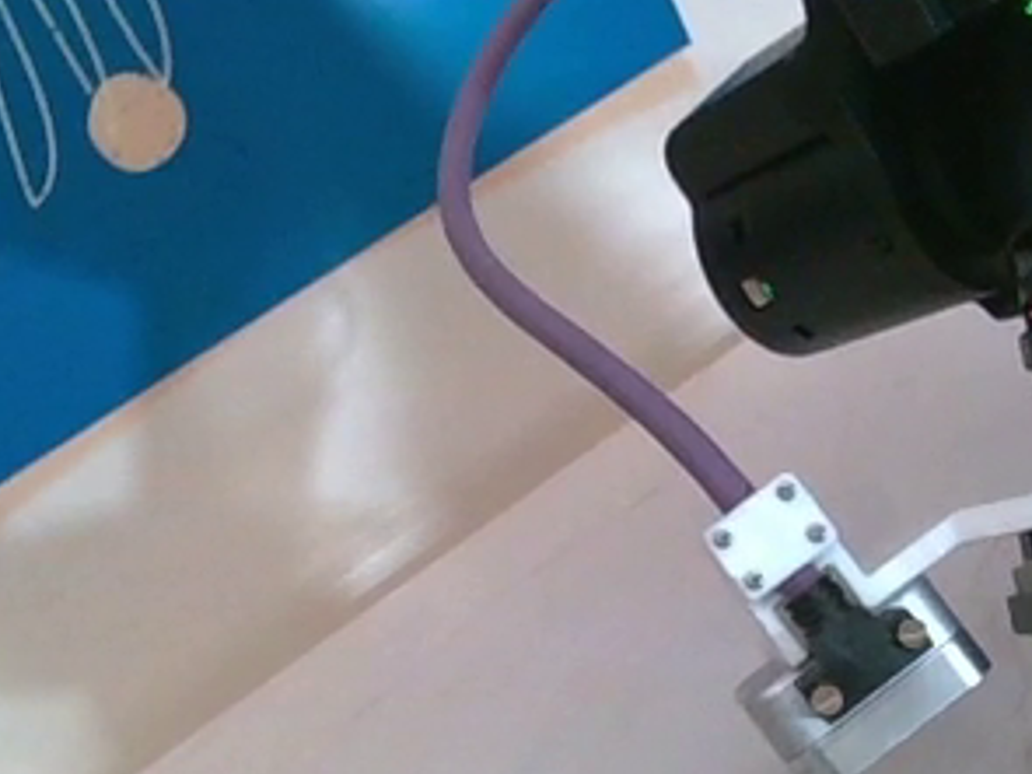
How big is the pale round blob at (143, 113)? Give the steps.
True size: about 3.6 cm
Opposite edges: (103, 155), (169, 88)
Size in the image = sqrt((169 - 103)^2 + (155 - 88)^2) = 94 px
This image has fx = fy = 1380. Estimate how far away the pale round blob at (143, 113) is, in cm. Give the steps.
Distance = focal length * true size / size in the image = 1380 * 3.6 / 94 = 52.9 cm
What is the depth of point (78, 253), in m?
0.53
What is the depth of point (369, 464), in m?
0.60
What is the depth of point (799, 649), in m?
0.24
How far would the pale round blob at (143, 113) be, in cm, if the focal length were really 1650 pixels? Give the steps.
Distance = focal length * true size / size in the image = 1650 * 3.6 / 94 = 63.2 cm
